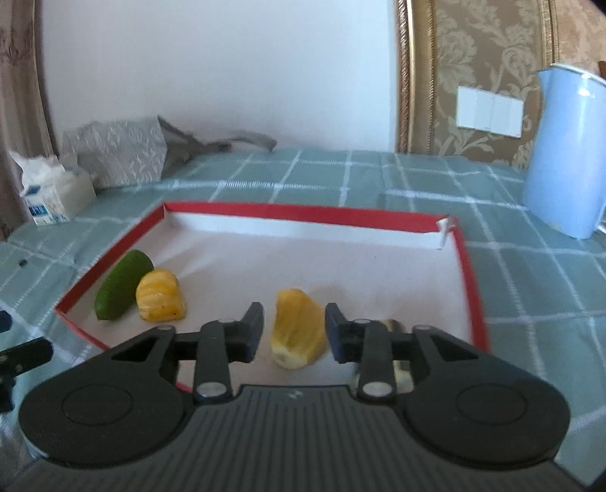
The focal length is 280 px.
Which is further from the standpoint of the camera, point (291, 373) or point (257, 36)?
point (257, 36)

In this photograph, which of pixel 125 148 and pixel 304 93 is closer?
pixel 125 148

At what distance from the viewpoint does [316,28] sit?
0.51 m

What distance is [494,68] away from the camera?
39.6 centimetres

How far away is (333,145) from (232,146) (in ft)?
0.83

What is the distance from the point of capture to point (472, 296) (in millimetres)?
163

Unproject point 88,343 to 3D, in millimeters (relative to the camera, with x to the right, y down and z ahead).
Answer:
(-178, 89, 185)

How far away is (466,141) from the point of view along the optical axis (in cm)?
50.6

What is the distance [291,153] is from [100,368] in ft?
1.63

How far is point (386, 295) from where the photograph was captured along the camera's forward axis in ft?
0.69

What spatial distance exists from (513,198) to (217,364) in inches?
18.10

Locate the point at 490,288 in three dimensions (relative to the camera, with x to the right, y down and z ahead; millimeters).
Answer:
(176, 43, 206)

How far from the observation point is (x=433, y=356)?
0.07 metres

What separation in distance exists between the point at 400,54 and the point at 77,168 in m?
0.65

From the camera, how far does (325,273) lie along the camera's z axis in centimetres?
23.7

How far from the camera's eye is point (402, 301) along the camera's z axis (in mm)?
204

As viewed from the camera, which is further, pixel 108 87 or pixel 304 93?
pixel 108 87

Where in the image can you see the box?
(472, 288)
